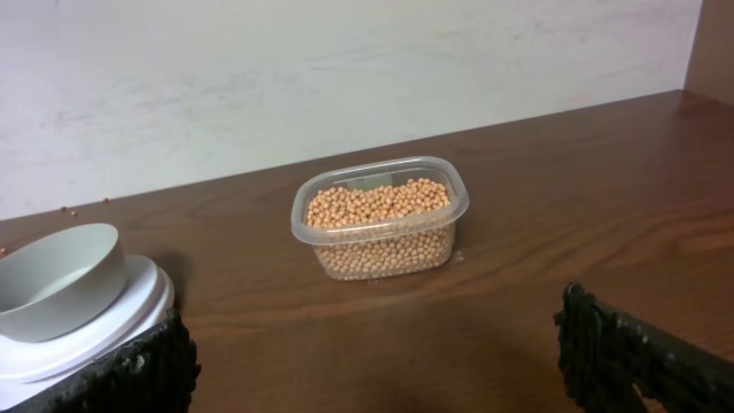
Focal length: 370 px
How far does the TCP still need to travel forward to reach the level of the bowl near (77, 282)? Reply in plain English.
Measured along the approach axis, the fingertips are short of the bowl near (77, 282) by 16.7 cm.
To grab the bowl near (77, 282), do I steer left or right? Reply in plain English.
The lateral correction needed for the bowl near (77, 282) is to the left.
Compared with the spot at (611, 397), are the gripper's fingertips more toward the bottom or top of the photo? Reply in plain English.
The gripper's fingertips are nearer the top of the photo than the spot at (611, 397).
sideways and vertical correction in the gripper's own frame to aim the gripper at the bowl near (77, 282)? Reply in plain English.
To line the gripper up with the bowl near (77, 282) in its own frame, it should move 22.8 cm to the left and 10.7 cm down.
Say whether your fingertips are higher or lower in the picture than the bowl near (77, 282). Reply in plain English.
The fingertips are lower in the picture.
